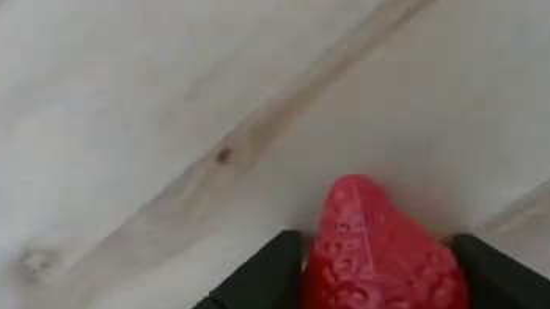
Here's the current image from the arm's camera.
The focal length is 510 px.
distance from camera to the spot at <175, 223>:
0.112 meters
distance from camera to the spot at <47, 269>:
0.124 meters
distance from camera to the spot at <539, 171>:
0.090 meters
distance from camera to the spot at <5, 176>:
0.116 meters
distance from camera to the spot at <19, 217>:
0.120 meters
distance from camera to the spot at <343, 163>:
0.098 meters
